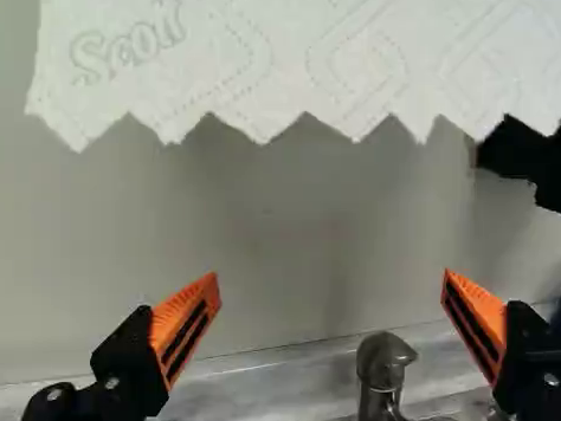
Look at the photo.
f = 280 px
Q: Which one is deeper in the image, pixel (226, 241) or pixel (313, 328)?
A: pixel (313, 328)
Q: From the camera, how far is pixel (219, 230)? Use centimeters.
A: 32.5 cm
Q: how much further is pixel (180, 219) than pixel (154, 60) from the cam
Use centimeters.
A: 23.6 cm
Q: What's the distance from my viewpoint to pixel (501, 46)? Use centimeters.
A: 8.6 cm
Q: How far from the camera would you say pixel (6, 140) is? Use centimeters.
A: 28.4 cm
